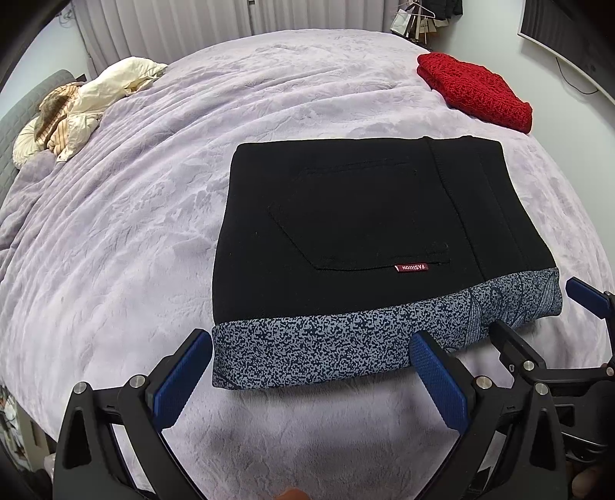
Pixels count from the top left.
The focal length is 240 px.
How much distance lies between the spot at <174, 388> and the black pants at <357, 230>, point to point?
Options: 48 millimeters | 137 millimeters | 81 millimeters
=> 137 millimeters
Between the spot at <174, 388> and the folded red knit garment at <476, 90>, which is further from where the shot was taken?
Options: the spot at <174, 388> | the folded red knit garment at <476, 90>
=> the folded red knit garment at <476, 90>
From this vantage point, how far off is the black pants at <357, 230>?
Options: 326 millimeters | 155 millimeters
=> 155 millimeters
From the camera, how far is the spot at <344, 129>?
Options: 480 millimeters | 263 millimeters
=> 263 millimeters
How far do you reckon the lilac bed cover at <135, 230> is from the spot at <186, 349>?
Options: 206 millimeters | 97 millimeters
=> 206 millimeters
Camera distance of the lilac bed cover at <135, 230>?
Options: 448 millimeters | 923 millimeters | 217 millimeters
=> 217 millimeters
